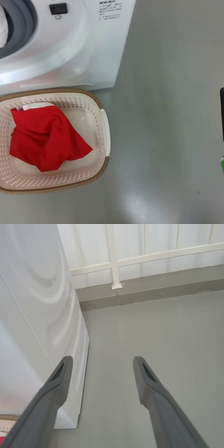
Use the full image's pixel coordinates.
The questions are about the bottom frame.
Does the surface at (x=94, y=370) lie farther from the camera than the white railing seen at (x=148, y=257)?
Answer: No
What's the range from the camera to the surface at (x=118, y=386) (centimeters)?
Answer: That's 57.0 centimeters.
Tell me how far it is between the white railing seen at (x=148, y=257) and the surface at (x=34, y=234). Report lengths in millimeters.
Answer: Straight line: 894 millimeters.
